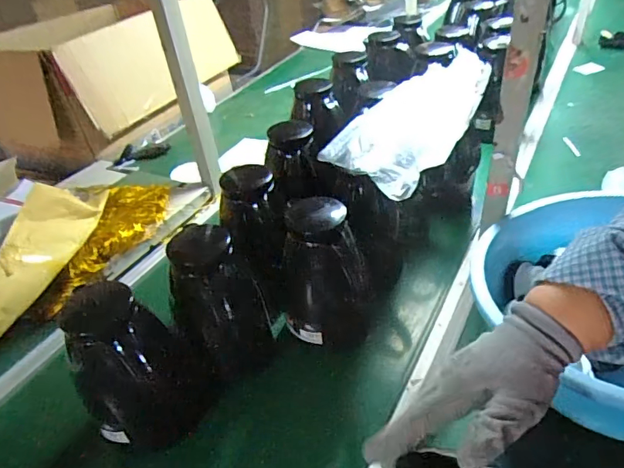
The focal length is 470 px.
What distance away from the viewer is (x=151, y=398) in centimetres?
62.0

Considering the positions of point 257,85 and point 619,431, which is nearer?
point 619,431

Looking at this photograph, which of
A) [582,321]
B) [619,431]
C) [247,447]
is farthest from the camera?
[247,447]

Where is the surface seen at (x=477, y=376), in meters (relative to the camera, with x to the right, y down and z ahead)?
(0.123, 0.106, 0.347)

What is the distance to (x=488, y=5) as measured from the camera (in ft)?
4.412

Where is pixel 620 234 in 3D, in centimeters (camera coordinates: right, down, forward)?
(22.6, 0.1, 34.4)

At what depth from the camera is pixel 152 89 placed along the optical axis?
1211 mm

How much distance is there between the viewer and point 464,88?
798 millimetres

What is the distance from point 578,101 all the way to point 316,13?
135.0 cm

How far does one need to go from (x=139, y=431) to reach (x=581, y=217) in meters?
0.676

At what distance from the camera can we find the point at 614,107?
1214 mm

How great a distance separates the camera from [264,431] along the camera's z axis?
65.1 cm

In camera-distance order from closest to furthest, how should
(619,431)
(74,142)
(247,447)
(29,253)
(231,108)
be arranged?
(619,431) < (247,447) < (29,253) < (74,142) < (231,108)

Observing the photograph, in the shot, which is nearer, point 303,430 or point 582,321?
point 582,321

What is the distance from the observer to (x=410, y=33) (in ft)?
3.940

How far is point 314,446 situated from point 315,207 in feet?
1.094

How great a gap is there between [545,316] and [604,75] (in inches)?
52.36

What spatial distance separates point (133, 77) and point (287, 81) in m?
0.526

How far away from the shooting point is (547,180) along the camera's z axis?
1.065 meters

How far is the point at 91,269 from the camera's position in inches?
31.05

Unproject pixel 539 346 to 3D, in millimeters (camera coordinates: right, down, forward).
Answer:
(164, 81, 337)

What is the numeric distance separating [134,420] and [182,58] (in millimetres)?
608
